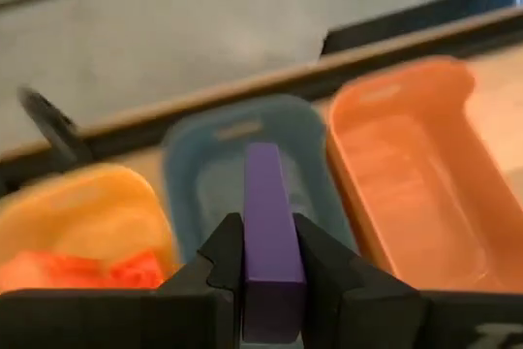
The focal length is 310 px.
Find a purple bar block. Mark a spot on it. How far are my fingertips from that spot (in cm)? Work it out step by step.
Where the fingertips would meet: pixel (265, 232), depth ~ 11.0 cm
Purple bar block: pixel (263, 209), depth ~ 9.9 cm
Forward = object depth - fingertip depth = 9.9 - 11.0 = -1.1 cm
Right of the fingertips ~ -0.1 cm
Down from the fingertips ~ -0.9 cm
Distance = sqrt(forward**2 + right**2 + down**2) = sqrt((-1.1)**2 + (-0.1)**2 + (-0.9)**2) = 1.4 cm
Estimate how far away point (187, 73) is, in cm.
118.0
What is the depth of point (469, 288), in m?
0.225
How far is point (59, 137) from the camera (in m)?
0.224
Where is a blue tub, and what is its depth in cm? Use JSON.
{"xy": [214, 154], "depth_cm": 23.8}
